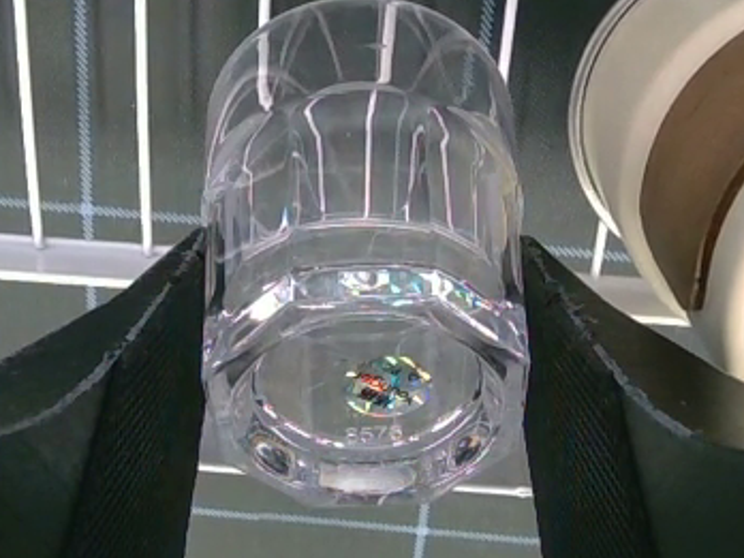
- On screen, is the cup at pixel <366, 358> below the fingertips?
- yes
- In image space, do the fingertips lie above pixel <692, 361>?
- yes
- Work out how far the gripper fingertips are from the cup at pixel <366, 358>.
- 3.3cm
